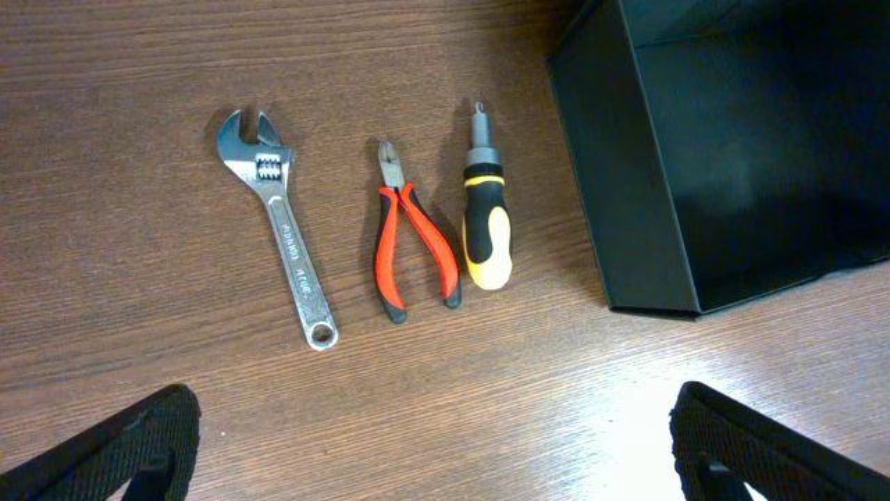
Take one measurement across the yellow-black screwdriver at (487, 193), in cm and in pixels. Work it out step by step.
True size ≈ 11.0 cm
Edge pixels: (487, 116), (487, 288)
Apparent size = 288 - 116 = 172 px
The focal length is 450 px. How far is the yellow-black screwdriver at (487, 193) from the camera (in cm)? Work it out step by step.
Distance from the camera = focal length * true size / apparent size = 450 * 11.0 / 172 = 28.8 cm
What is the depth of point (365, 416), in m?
0.275
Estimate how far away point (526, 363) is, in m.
0.296
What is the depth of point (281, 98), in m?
0.280
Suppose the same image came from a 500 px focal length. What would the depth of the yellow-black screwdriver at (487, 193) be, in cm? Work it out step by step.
Distance from the camera = focal length * true size / apparent size = 500 * 11.0 / 172 = 32.0 cm
